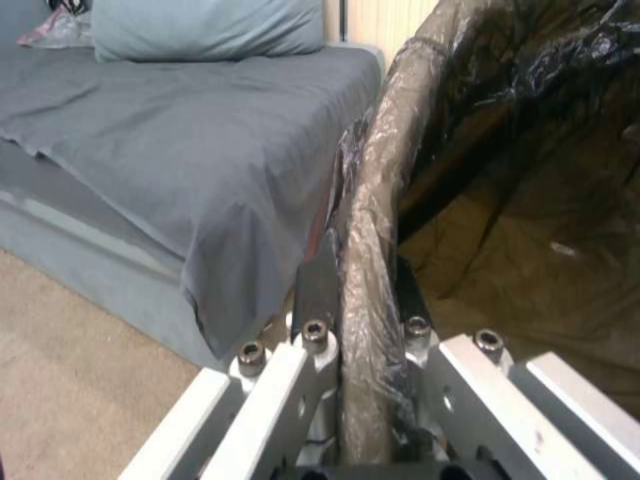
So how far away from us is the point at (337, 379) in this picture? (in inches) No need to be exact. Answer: Approximately 4 in.
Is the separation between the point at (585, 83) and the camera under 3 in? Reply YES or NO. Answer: NO.
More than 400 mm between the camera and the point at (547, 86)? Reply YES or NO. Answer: NO.
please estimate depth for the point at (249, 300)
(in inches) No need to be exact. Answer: Approximately 19 in.
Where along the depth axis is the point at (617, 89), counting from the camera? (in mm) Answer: Approximately 153 mm.
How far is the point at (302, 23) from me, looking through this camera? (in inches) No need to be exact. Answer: Approximately 34 in.
